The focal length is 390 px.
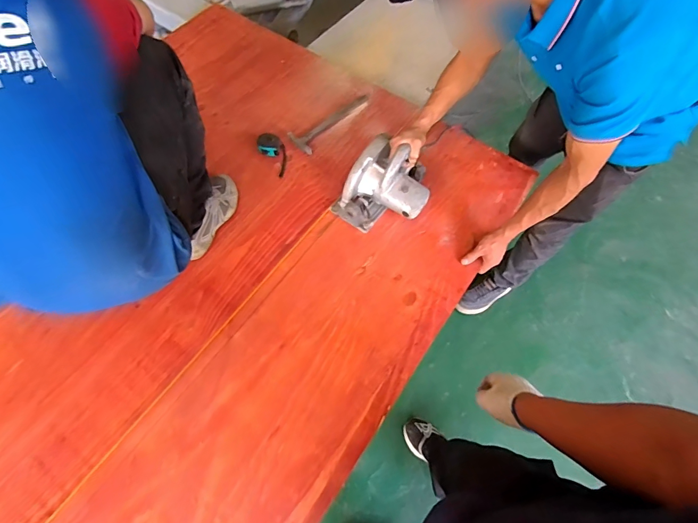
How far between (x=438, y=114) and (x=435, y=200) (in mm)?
232

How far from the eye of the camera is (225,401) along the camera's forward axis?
2.924ft

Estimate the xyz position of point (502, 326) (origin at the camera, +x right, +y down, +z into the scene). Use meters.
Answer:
(0.590, 0.250, 1.517)

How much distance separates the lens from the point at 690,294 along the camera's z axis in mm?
1555

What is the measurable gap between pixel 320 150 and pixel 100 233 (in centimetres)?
68.0

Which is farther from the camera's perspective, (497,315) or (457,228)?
(497,315)

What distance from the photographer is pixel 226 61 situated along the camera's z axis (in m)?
1.381

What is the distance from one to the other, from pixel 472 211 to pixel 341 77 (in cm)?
63.9

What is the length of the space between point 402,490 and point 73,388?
3.275 feet

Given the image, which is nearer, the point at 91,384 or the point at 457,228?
the point at 91,384

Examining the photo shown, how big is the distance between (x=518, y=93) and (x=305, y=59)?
1.182 meters

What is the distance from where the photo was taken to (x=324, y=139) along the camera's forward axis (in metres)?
1.206

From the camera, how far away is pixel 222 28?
4.574 feet

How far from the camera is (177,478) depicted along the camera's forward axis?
82.4 centimetres

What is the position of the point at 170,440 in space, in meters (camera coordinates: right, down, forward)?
(-0.387, 0.390, 0.857)

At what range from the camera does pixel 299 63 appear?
135.6cm

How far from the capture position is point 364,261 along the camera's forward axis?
104.9 centimetres

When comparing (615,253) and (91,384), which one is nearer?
(91,384)

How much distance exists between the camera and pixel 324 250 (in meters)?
1.065

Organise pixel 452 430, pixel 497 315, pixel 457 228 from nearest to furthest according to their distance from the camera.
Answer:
pixel 457 228 < pixel 452 430 < pixel 497 315

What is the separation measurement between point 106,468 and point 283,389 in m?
0.396

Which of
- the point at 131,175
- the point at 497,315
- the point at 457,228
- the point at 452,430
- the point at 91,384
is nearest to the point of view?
the point at 131,175

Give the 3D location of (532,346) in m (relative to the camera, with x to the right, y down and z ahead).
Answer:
(0.695, 0.323, 1.493)
